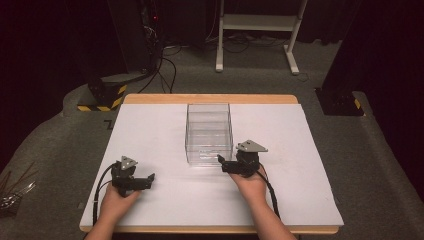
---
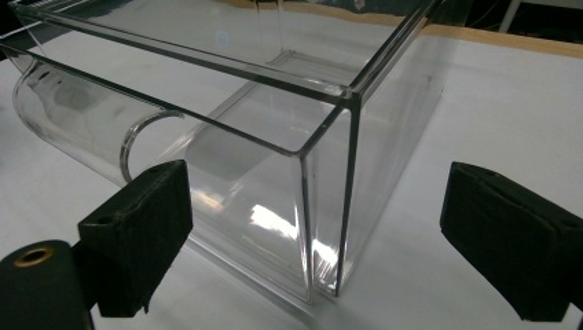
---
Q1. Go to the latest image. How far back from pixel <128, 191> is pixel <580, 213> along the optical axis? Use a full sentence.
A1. Relative to pixel <128, 191>, pixel <580, 213> is further back by 3.5 in.

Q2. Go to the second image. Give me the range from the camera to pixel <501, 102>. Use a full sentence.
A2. From the lens, pixel <501, 102> is about 9.0 in away.

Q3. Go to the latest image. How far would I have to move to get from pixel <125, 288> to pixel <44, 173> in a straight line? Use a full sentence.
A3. distance from pixel <125, 288> to pixel <44, 173> is roughly 8.5 in

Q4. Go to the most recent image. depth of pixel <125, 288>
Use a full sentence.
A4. Relative to the camera, pixel <125, 288> sits at a depth of 2.5 in.

